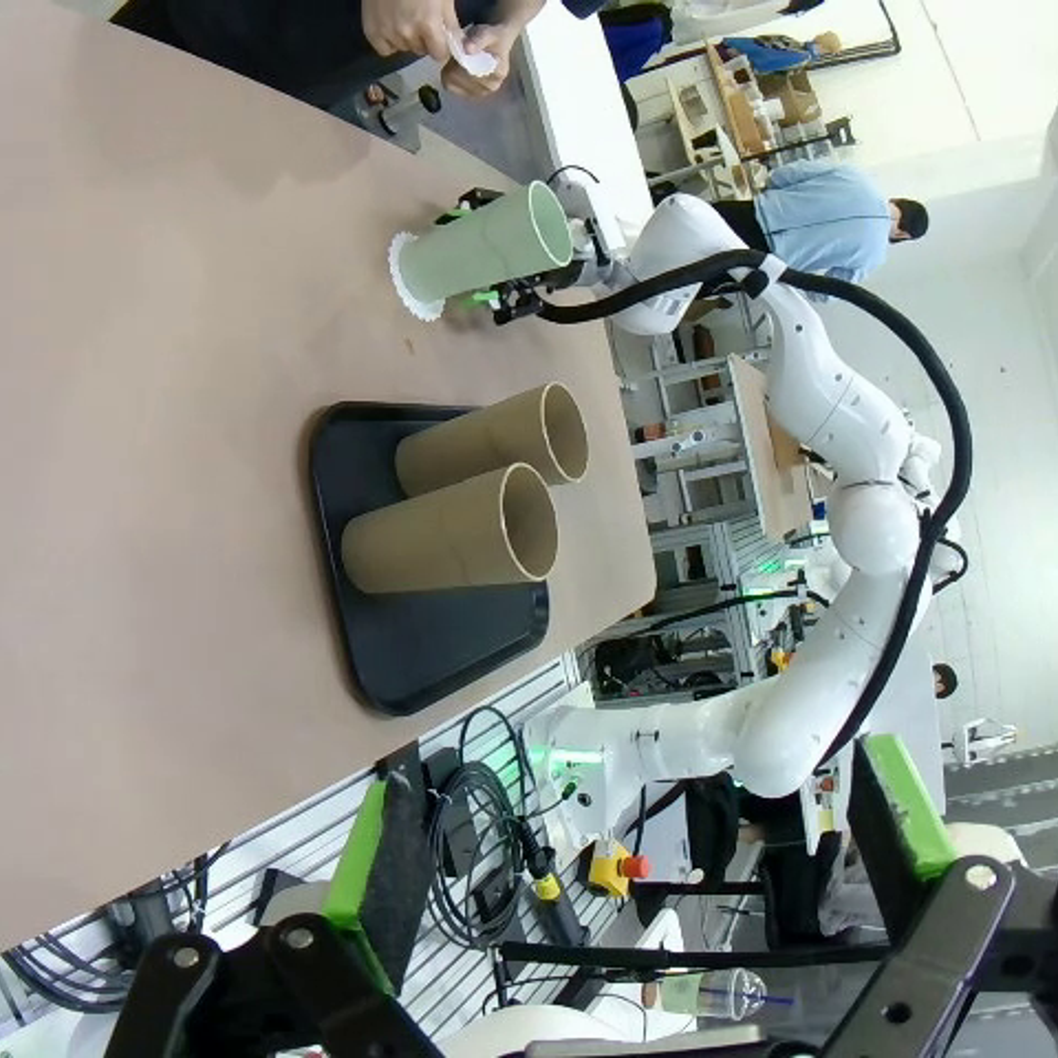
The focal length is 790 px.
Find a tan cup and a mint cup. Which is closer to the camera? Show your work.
Tan cup: pixel (481, 530), depth ≈ 54.9 cm
Mint cup: pixel (516, 236), depth ≈ 69.3 cm
Depths: 54.9 < 69.3
Closer to the camera: tan cup
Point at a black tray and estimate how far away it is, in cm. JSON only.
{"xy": [417, 644], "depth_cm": 68.1}
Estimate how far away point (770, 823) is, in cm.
278.4
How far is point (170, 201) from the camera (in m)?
0.488
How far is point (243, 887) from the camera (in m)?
0.617
